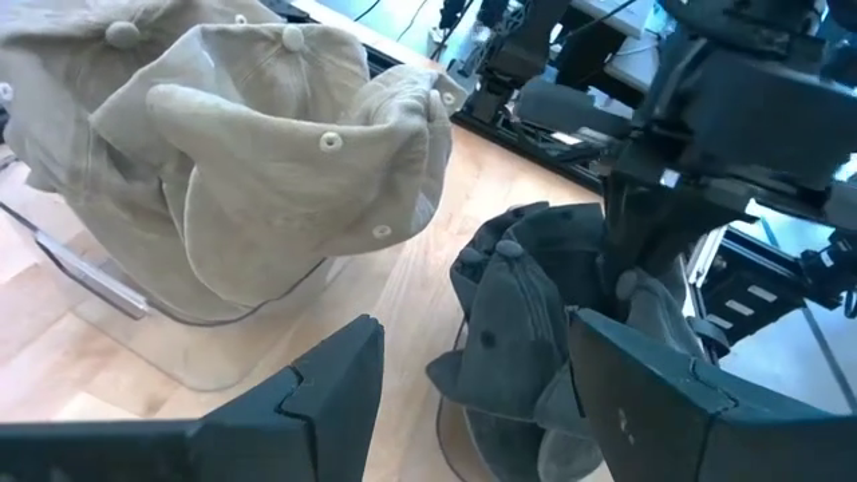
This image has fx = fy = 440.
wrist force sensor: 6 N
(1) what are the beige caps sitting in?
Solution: a clear container
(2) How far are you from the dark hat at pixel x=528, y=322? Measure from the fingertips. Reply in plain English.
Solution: Straight-line range from the fingertips to the dark hat at pixel x=528, y=322: 14.0 cm.
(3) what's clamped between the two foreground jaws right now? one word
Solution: Nothing
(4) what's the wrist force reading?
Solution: 6 N
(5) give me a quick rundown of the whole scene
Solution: Beige caps are piled in a clear container on the left of a light wood surface, with dark caps grouped to the right. Two dark gripper jaws are open in the foreground, and another black robot arm reaches in from the upper right. Black frames, cables and other equipment are in the background.
